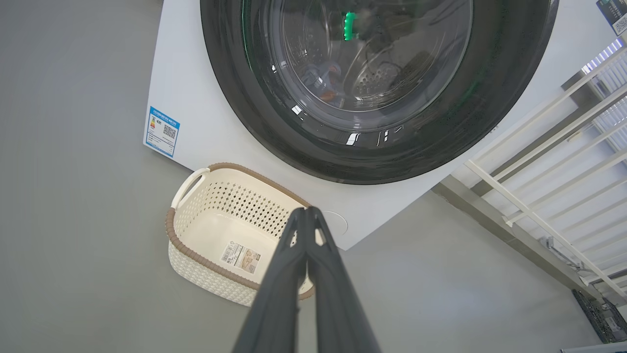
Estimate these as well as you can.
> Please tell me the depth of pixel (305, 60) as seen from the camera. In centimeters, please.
Pixel (305, 60) has a depth from the camera of 38.6 centimeters.
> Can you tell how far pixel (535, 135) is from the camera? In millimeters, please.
Measured from the camera, pixel (535, 135) is 1208 millimeters away.
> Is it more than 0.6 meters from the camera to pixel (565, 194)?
Yes.
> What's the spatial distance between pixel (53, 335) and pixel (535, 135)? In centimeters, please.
Going straight from pixel (53, 335) to pixel (535, 135) covers 181.8 centimeters.
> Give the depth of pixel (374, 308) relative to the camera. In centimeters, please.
In this image, the depth of pixel (374, 308) is roughly 59.8 centimeters.
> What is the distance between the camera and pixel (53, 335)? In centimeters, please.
From the viewpoint of this photo, pixel (53, 335) is 29.2 centimeters away.
